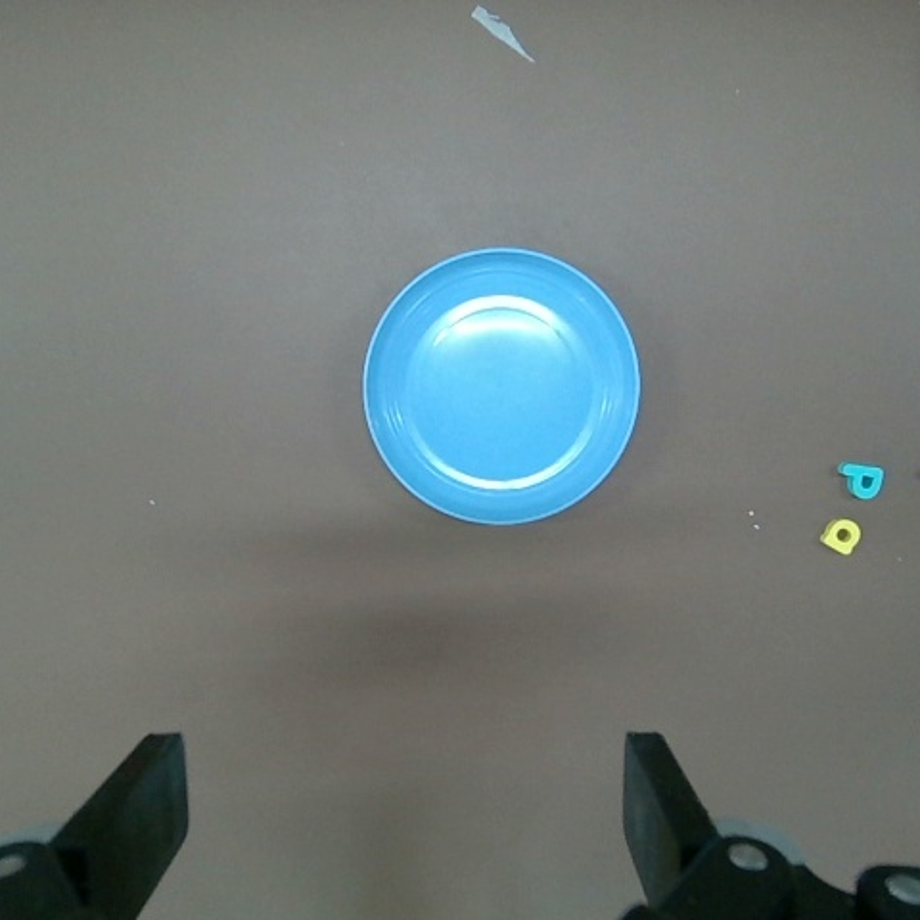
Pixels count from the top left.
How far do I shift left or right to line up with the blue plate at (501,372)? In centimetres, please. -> 4.4 centimeters right, approximately.
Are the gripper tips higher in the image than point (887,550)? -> No.
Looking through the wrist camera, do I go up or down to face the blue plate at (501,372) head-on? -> Up from the camera's view.
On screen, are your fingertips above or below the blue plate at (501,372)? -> The fingertips appear below the blue plate at (501,372) in the image.
